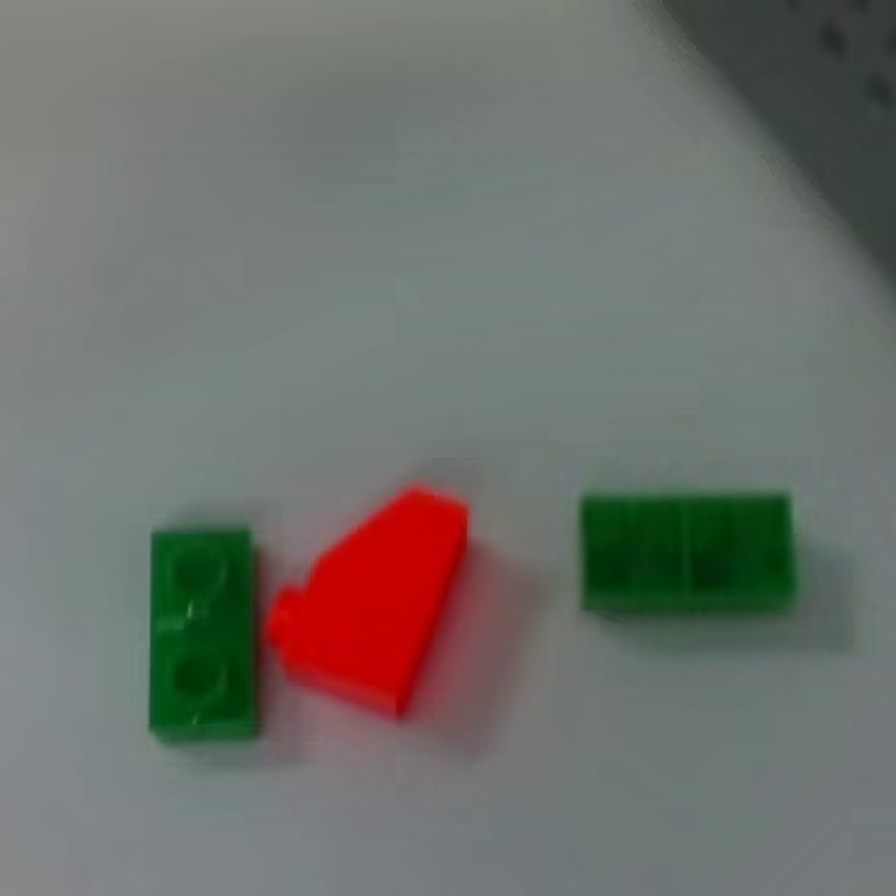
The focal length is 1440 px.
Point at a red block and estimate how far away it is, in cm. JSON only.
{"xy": [372, 599], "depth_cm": 21.7}
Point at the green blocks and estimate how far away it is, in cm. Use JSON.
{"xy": [203, 630], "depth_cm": 22.3}
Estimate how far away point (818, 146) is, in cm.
23.2
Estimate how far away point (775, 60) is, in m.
0.228
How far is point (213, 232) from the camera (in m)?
0.251
